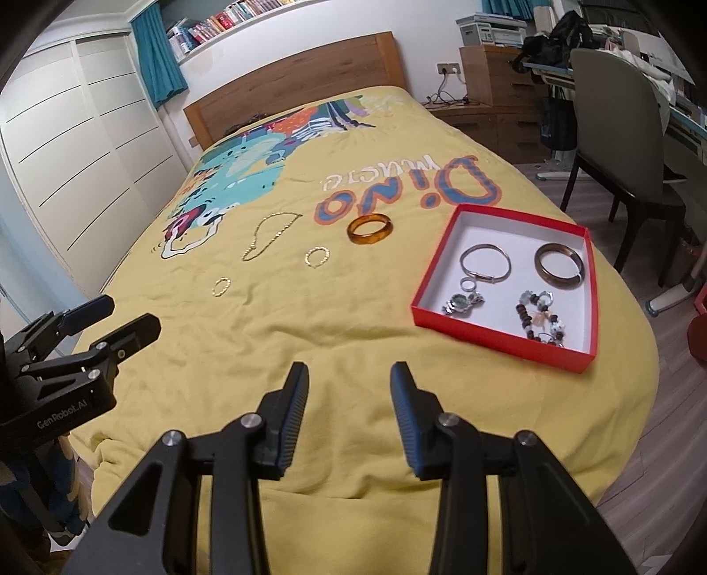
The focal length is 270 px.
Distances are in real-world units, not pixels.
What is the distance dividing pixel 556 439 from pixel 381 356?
203mm

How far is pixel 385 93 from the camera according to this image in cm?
118.4

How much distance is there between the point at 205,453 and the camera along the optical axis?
6.2 cm

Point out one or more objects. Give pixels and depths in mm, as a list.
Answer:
- red box (504, 341): 226 mm

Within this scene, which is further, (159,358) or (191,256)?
(191,256)

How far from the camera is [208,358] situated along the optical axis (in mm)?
341

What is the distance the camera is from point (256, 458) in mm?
63

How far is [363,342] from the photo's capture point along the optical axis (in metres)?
0.303

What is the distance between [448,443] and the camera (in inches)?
2.68

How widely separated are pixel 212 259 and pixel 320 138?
737 millimetres

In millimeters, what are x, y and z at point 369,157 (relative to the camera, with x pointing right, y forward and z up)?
(54, 682, 390)

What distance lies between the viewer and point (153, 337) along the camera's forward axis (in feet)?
0.455

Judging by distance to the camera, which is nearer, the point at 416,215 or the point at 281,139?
the point at 416,215

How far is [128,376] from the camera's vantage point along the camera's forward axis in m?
0.367

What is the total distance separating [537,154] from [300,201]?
1775 mm

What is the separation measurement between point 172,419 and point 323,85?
1.925 m

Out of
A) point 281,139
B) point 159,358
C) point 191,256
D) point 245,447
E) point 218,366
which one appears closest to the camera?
point 245,447

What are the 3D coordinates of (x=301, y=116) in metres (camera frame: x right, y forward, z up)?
(-0.267, 1.246, 1.000)
